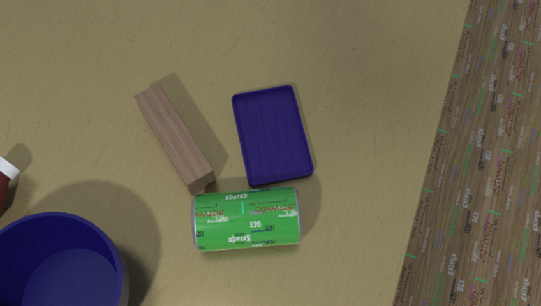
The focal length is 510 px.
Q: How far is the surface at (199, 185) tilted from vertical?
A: about 0°
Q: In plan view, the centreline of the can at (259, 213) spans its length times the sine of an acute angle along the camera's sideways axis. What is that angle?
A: about 83°
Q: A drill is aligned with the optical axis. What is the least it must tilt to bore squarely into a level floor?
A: about 21°
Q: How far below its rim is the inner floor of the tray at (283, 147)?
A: about 0.01 m
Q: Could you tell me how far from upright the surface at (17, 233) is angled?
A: about 3°
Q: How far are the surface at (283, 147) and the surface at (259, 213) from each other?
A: about 0.13 m
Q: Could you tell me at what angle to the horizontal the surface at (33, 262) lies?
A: about 61°
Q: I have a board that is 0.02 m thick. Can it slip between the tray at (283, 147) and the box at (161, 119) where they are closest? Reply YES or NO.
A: YES
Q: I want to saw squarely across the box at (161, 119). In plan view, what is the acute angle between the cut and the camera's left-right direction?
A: about 35°
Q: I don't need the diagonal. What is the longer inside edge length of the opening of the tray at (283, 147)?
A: about 0.12 m
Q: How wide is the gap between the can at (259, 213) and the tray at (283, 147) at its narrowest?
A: about 0.02 m
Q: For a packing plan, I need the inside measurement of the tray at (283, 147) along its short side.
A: about 0.08 m
